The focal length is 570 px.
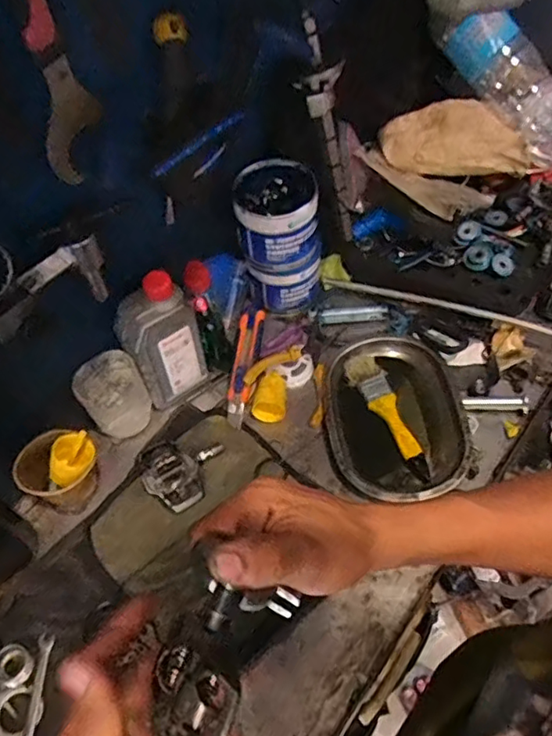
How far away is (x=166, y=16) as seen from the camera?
0.487 metres

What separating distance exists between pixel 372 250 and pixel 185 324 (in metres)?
0.305

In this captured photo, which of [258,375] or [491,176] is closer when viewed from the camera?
[258,375]

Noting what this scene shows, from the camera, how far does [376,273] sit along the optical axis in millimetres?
789

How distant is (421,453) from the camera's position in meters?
0.659

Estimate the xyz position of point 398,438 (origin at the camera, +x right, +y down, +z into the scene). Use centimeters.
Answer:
(14.7, 8.5, 68.0)

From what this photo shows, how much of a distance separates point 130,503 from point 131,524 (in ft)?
0.074

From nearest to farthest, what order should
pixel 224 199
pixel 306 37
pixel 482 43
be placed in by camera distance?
pixel 306 37 → pixel 224 199 → pixel 482 43

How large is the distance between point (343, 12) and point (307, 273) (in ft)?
1.259

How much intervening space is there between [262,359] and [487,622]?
428 millimetres

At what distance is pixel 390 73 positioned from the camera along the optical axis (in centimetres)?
84.0

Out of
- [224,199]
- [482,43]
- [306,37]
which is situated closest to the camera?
[306,37]

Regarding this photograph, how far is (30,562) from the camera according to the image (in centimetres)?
63.5

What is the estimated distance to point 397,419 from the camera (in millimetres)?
687

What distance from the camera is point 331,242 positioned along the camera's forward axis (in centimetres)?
78.5

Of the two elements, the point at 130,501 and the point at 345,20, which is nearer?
the point at 130,501

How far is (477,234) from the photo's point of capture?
0.757 meters

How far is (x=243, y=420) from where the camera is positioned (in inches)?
27.45

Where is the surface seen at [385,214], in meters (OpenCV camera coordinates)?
(0.152, -0.214, 0.786)

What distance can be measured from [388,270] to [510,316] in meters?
0.173

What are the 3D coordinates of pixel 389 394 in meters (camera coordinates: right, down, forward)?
(0.142, 0.033, 0.705)

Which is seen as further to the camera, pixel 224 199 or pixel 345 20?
pixel 345 20

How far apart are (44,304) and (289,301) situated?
305mm
